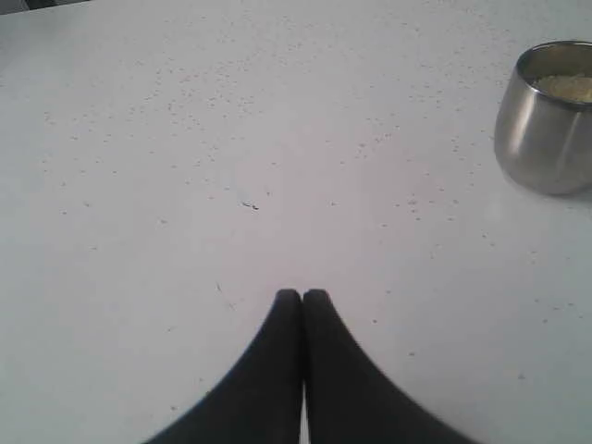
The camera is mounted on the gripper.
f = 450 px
### My fingers vs the small steel cup: how far apart, left to right? Answer in a sentence.
It's 13.8cm to the right.

### how far forward must the claw go to be level with the small steel cup
Tell me briefly.
Something like 15.6cm.

